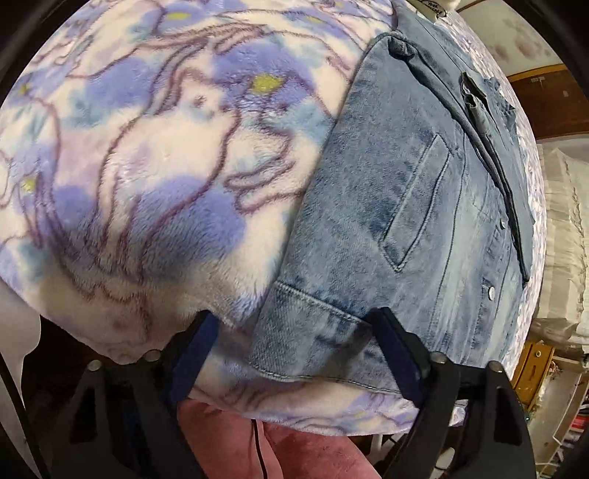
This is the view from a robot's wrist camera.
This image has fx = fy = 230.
From the lens, the denim jacket at (412, 206) is about 131 mm away.
The scene depth at the fleece blanket at (147, 165) is 74 mm.
In camera coordinates, pixel (139, 154) has a depth of 72 mm.
The distance from the camera to pixel (470, 163) comes out to 179 mm.
Pixel (323, 252) lies at roughly 106 mm from the camera.
The z-distance from the camera to pixel (420, 209) is 134 mm.
Looking through the camera, pixel (300, 101) is about 97 mm away.
